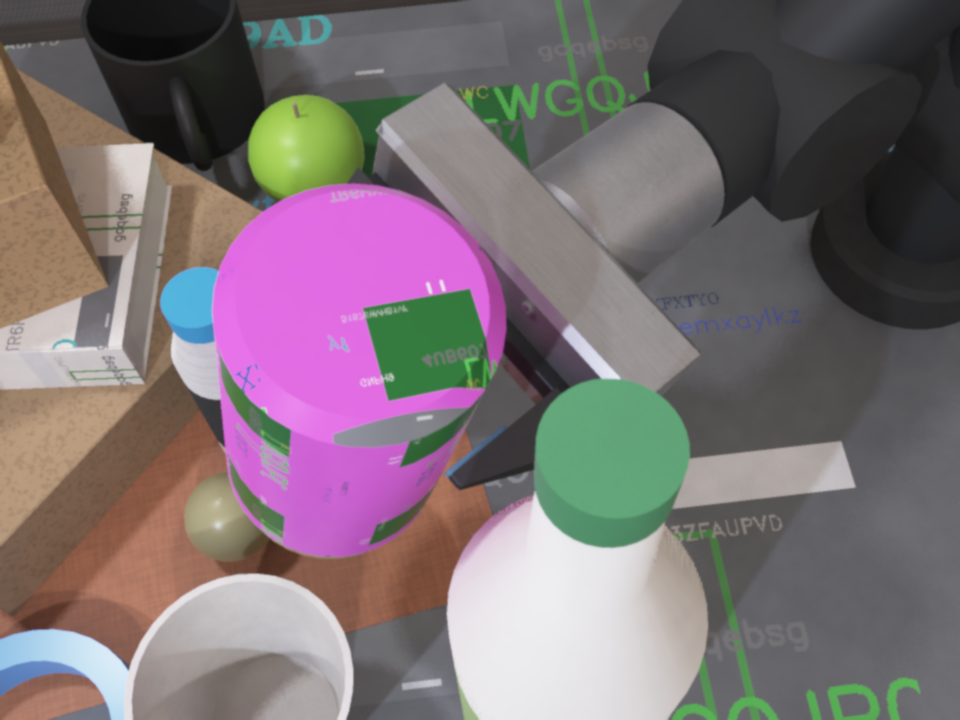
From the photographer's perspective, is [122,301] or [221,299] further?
[122,301]

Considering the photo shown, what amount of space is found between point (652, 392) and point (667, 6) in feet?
1.780

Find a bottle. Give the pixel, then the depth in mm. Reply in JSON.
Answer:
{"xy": [584, 572], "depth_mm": 226}

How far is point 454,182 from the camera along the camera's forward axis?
0.357 meters

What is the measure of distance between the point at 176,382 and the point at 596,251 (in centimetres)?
25.0

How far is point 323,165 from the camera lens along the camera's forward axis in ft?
1.851

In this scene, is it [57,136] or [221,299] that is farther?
[57,136]

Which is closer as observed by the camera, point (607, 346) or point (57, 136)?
point (607, 346)

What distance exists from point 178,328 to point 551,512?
0.853ft

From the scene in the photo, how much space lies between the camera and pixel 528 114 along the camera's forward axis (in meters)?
0.642

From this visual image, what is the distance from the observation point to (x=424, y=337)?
280 millimetres

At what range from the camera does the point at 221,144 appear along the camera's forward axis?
0.623 metres

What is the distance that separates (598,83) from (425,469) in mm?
410

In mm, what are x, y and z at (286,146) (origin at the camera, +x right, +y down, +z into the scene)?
(-105, -116, 560)

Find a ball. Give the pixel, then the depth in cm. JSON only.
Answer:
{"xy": [221, 522], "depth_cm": 47.2}

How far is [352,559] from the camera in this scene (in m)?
0.504

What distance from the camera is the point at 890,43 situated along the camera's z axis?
1.283ft

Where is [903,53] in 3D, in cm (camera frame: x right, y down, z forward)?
(16.2, -11.7, 39.5)

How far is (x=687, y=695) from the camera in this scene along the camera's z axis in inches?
18.49
